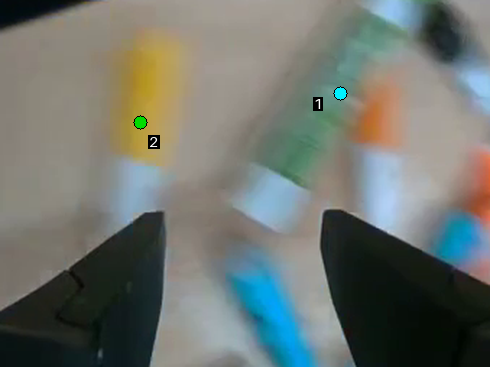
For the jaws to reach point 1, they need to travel 4 centimeters to the right, 2 centimeters up and 6 centimeters forward.
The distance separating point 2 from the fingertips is 5 centimeters.
